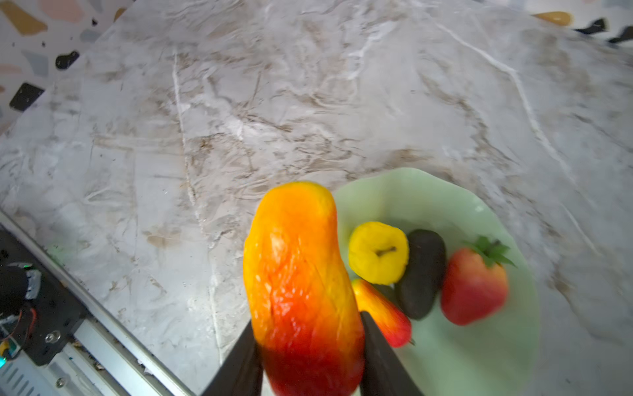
If the robot finishes with the glossy yellow apple-like plastic fruit at x=379, y=245 and moves on to the red strawberry at x=475, y=281, is its sideways motion in the image to the left or right?
Right.

Which direction, left or right, would you tug the blackish oval fruit at x=418, y=286 to get it nearer the middle of the image?
Left.

Suppose this picture is shown in a mirrored, selfie-style preview. Does the glossy yellow apple-like plastic fruit at x=379, y=245 appear on the right or left side of the red strawberry at x=475, y=281?
Right.

